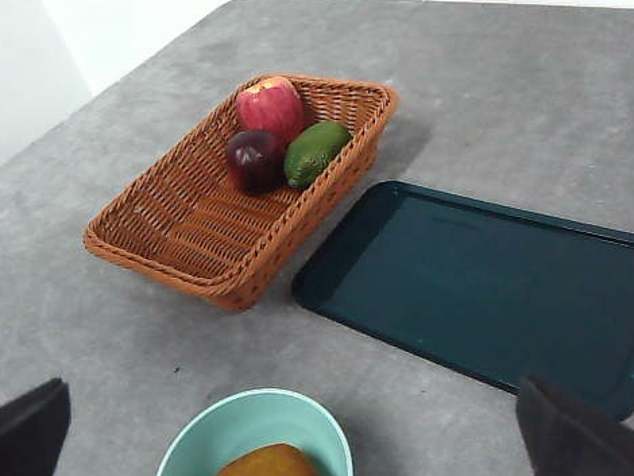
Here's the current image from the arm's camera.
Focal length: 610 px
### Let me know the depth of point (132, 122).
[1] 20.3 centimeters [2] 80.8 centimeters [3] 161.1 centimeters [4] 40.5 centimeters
[2] 80.8 centimeters

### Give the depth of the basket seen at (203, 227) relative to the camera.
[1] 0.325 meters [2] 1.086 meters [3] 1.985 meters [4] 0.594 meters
[4] 0.594 meters

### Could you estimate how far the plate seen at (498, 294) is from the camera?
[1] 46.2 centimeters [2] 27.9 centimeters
[1] 46.2 centimeters

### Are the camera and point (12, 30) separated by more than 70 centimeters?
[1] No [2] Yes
[2] Yes

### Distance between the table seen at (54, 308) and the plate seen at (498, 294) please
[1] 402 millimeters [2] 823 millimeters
[1] 402 millimeters

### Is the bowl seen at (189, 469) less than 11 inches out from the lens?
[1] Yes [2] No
[2] No

